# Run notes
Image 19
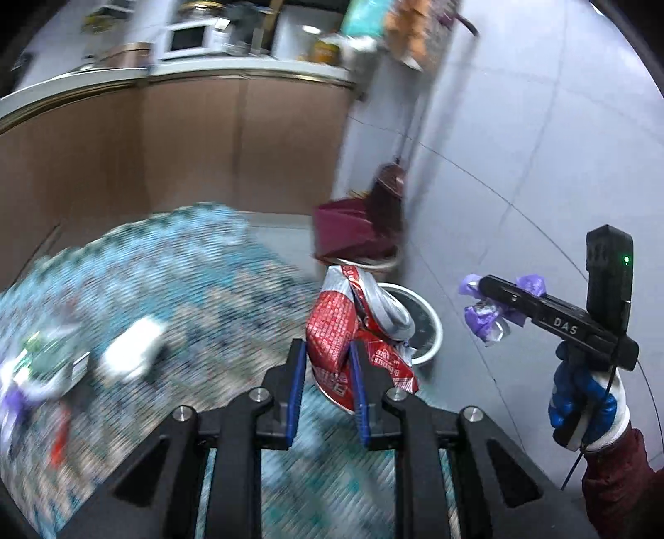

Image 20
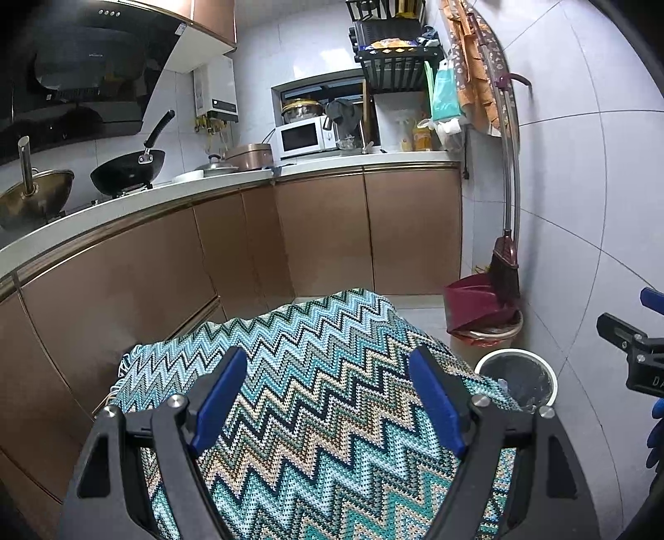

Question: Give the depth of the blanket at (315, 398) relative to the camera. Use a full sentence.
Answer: The blanket at (315, 398) has a depth from the camera of 0.324 m.

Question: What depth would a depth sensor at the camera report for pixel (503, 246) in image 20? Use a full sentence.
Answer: In camera coordinates, pixel (503, 246) in image 20 has a depth of 0.655 m.

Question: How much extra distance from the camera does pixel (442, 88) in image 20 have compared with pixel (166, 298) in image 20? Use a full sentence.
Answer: Along the optical axis, pixel (442, 88) in image 20 is offset behind pixel (166, 298) in image 20 by 0.123 m.

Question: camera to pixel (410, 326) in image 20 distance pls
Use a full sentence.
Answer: The z-distance from the camera to pixel (410, 326) in image 20 is 0.446 m.

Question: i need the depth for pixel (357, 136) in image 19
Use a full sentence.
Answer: Pixel (357, 136) in image 19 is at a depth of 0.883 m.

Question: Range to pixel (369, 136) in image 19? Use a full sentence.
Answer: Pixel (369, 136) in image 19 has a depth from the camera of 0.834 m.

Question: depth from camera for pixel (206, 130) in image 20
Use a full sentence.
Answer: Pixel (206, 130) in image 20 sits 1.358 m from the camera.

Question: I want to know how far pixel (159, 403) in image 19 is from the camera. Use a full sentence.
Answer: The range from the camera to pixel (159, 403) in image 19 is 0.170 m.

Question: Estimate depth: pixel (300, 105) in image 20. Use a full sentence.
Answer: The estimated depth of pixel (300, 105) in image 20 from the camera is 1.502 m.

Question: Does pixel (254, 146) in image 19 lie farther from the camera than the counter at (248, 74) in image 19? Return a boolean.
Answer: true

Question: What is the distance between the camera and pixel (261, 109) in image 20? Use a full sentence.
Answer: Pixel (261, 109) in image 20 sits 1.534 m from the camera.

